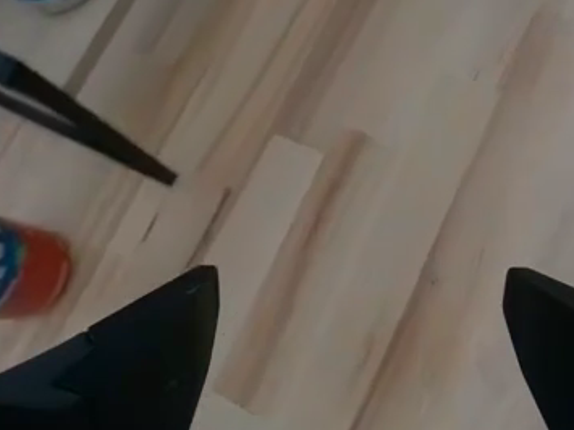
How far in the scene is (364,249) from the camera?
0.350 metres

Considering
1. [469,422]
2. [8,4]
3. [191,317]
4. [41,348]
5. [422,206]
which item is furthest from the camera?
[41,348]

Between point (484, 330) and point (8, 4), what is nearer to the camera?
point (8, 4)

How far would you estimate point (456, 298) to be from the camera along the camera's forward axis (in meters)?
0.334

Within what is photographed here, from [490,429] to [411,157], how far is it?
18.1cm

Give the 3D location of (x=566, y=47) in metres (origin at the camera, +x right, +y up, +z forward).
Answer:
(0.198, 0.119, 0.355)

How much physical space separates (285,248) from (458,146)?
13.8cm

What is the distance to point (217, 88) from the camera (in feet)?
1.286

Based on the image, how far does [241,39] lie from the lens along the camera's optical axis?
15.63 inches

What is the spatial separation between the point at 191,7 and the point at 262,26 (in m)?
0.061

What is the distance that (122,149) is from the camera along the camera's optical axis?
1.033 ft

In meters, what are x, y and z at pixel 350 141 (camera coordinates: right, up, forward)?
(0.045, 0.052, 0.367)

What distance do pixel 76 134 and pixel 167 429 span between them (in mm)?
351

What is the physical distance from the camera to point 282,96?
1.255 feet

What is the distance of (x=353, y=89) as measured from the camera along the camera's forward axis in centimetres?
37.4

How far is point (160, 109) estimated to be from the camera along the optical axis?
39.6cm
